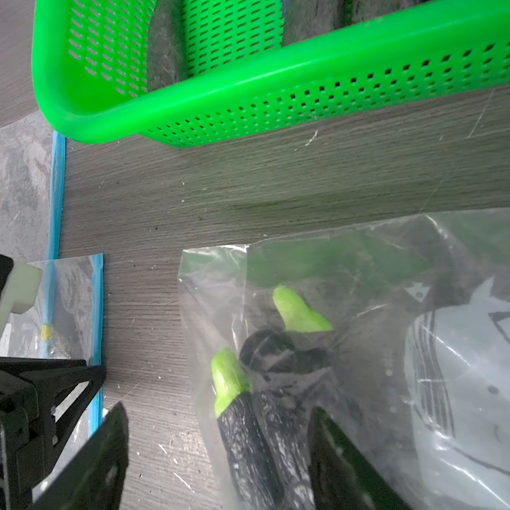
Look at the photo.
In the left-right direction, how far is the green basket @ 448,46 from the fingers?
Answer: Something like 7.5 cm to the right.
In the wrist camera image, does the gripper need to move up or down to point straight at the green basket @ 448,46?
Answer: Go up.
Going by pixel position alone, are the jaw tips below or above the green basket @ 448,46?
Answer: In the image, the jaw tips are below the green basket @ 448,46.
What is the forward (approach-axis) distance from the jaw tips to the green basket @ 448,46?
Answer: Approx. 5.3 cm.
